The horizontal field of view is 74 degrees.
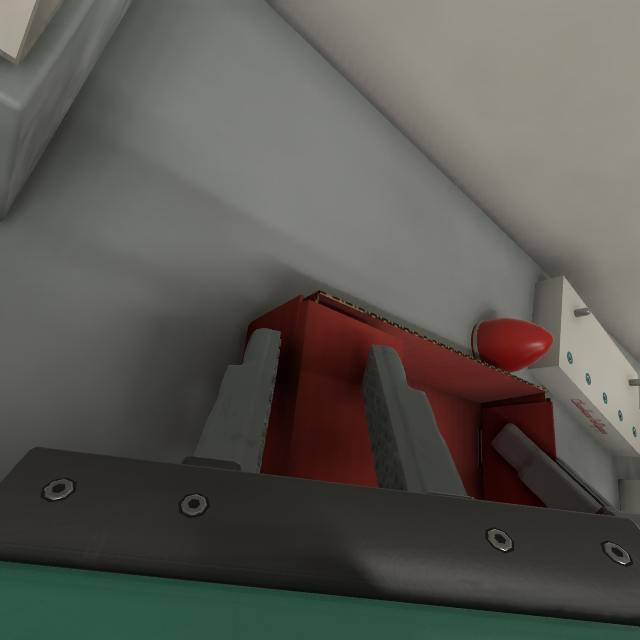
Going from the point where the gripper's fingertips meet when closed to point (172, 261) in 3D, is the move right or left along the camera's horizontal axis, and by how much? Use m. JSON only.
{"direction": "left", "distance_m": 0.068}

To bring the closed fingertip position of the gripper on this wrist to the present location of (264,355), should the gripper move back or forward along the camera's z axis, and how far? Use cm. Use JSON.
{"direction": "back", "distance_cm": 2.5}

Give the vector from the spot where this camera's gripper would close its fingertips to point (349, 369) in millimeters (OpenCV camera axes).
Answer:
(11, 4, 4)

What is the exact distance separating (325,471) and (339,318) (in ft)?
0.192

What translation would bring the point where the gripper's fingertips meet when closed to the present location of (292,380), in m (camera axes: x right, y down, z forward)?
(-0.011, 0.007, -0.008)

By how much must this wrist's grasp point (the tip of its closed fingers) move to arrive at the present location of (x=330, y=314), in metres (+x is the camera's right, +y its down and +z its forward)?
(0.003, -0.018, 0.005)

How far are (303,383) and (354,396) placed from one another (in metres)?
0.024

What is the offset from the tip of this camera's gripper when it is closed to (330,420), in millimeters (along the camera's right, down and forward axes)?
(3, 22, -6)

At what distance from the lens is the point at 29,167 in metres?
0.151

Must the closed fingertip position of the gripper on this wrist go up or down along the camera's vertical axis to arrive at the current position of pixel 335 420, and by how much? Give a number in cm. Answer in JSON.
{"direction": "down", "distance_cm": 2.3}

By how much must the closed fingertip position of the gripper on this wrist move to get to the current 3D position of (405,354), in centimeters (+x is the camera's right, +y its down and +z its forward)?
(4.7, 0.4, 7.3)

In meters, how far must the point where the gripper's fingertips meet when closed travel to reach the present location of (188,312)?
0.070

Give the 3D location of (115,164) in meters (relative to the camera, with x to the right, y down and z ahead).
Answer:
(-0.090, -0.068, 0.185)

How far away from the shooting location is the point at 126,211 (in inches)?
7.25

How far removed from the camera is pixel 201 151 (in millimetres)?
214

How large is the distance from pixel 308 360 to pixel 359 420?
1.27 inches

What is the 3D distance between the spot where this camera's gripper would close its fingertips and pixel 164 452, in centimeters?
7.7

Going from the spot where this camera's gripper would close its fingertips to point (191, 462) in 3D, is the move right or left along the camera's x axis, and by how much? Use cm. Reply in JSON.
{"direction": "left", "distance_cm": 2.7}

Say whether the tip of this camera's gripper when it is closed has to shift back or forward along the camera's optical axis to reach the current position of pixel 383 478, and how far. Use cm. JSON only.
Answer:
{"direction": "back", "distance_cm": 4.9}

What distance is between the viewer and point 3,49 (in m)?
0.092
